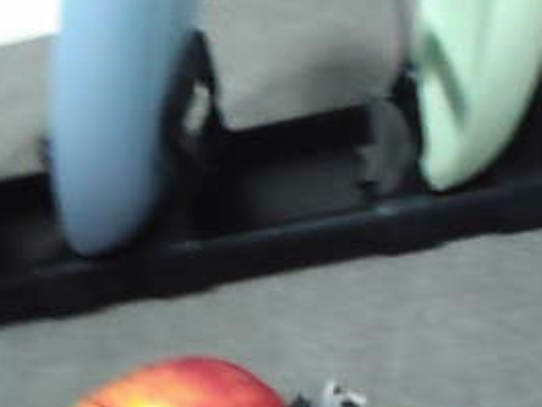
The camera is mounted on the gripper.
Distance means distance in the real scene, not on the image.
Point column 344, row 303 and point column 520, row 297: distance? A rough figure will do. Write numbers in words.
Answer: three inches
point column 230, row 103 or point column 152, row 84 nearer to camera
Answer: point column 152, row 84
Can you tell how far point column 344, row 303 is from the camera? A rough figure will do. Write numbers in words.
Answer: fourteen inches
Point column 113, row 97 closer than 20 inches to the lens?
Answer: yes
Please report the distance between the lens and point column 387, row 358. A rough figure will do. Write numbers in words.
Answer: thirteen inches
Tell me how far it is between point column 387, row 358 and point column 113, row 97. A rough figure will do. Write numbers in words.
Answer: five inches
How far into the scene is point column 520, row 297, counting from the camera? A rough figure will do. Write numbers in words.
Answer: thirteen inches
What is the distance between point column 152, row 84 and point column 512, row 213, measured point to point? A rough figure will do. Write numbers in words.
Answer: six inches
